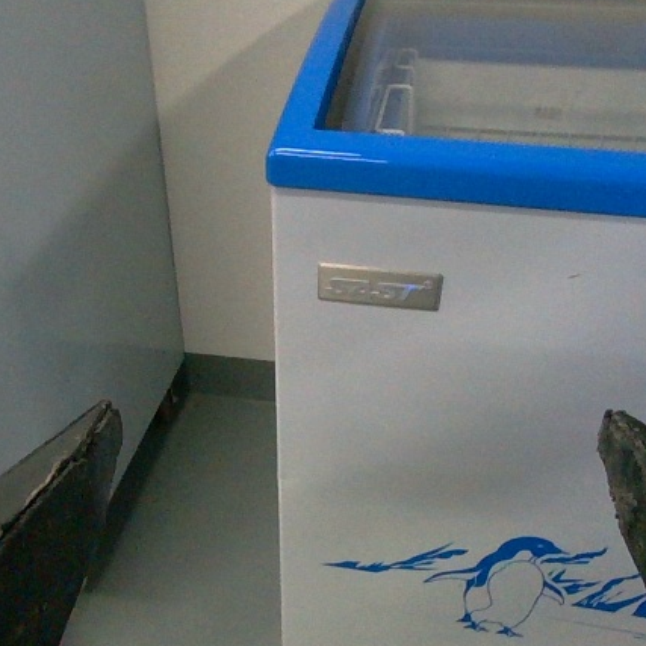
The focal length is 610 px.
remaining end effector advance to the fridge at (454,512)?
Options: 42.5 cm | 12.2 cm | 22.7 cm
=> 22.7 cm
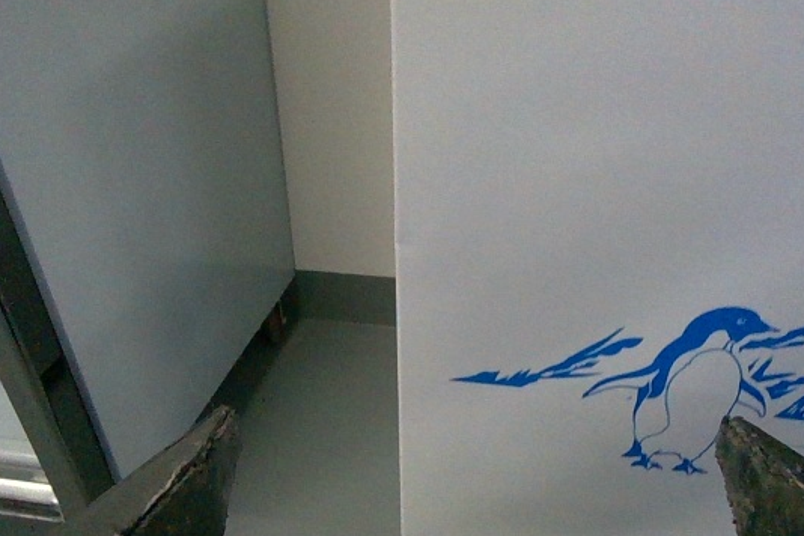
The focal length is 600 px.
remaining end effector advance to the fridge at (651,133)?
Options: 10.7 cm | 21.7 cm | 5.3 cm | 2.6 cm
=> 21.7 cm
